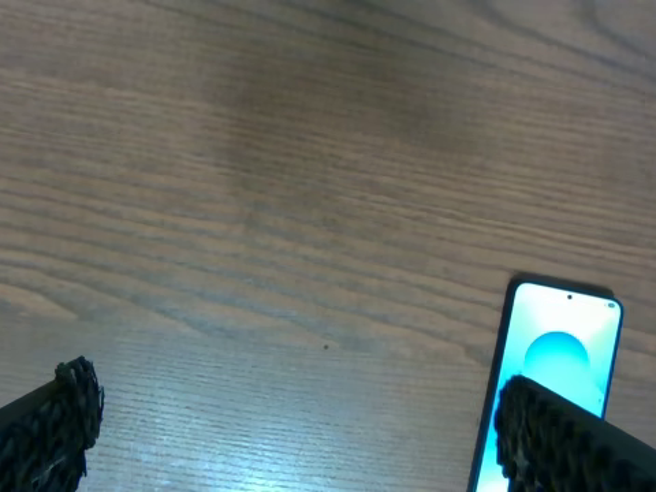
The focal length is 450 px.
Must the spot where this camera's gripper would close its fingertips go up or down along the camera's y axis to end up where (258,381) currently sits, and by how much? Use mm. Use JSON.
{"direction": "down", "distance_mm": 50}

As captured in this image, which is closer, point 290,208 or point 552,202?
point 290,208

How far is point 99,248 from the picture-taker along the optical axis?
0.844ft

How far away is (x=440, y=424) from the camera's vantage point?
286 millimetres

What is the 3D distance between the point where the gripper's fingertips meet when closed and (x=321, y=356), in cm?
18.4

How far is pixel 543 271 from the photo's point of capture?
11.74 inches

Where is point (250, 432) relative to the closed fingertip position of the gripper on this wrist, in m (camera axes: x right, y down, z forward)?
(-0.040, 0.080, 0.174)

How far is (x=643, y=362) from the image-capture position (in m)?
0.307

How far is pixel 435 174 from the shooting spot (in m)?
0.288

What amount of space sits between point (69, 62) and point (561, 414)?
0.300 meters

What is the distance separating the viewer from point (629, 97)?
0.309 metres

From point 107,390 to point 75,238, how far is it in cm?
9.3

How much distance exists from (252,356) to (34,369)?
5.08 inches

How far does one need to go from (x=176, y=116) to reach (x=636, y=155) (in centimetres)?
30.2

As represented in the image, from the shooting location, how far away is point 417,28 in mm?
289

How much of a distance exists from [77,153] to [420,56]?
0.222 metres

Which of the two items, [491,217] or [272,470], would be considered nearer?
[272,470]

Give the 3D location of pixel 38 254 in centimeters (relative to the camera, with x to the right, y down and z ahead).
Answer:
(-17.2, 0.5, 25.2)

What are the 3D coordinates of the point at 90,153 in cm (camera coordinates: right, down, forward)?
(-14.3, -5.6, 25.7)

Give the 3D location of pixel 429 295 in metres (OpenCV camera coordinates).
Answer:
(0.064, 0.032, 0.286)

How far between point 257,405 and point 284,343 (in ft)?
0.135

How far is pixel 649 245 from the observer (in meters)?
0.309

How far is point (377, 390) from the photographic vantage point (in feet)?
0.921

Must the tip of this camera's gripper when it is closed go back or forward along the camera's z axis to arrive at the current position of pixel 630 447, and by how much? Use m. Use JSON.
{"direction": "back", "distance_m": 0.027}
